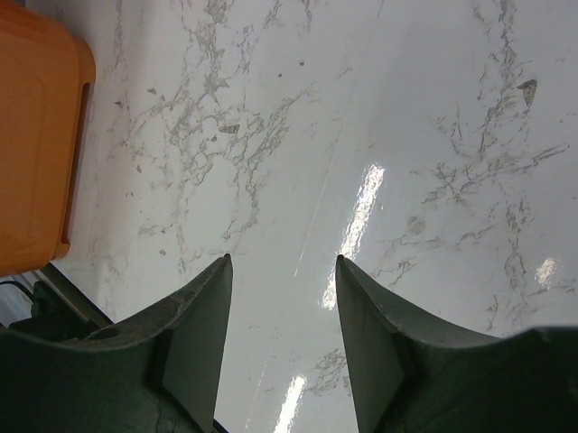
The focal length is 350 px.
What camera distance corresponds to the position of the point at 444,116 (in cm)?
23.8

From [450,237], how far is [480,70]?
110 mm

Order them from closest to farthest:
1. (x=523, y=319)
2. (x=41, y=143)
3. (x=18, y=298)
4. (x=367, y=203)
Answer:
(x=523, y=319) → (x=367, y=203) → (x=41, y=143) → (x=18, y=298)

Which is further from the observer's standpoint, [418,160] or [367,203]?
[367,203]

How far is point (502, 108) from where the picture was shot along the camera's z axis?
0.719ft

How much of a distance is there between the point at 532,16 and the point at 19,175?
52.3 centimetres

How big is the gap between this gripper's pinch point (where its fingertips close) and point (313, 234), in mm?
152

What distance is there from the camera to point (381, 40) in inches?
10.11

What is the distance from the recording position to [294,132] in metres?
0.302

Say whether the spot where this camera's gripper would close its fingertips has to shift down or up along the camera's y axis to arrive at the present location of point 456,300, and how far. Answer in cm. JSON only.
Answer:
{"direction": "down", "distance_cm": 3.7}

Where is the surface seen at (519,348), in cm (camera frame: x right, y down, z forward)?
(2.5, 1.4, 3.8)

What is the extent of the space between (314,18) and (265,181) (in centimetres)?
14.1

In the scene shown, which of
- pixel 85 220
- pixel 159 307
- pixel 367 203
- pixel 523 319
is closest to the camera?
pixel 159 307

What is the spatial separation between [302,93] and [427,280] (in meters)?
0.178

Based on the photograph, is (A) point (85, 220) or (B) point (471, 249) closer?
(B) point (471, 249)

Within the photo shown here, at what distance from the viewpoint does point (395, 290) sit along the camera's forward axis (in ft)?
0.867

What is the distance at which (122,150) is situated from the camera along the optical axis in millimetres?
438

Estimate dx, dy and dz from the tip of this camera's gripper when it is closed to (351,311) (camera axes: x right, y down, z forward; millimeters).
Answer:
(23, 10, -34)

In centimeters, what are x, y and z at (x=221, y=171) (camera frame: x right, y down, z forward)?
(-6.5, -4.5, 35.0)

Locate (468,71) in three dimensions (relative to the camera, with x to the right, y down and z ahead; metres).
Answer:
(0.118, -0.095, 0.228)

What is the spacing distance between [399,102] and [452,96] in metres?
0.035

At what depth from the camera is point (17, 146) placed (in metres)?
0.409

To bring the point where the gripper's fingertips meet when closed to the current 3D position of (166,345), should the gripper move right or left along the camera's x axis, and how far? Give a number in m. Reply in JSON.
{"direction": "left", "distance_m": 0.022}

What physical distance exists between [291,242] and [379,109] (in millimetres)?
131

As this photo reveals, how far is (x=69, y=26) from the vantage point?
48.3cm

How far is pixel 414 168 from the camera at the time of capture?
25.1 centimetres

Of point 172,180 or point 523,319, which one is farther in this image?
point 172,180
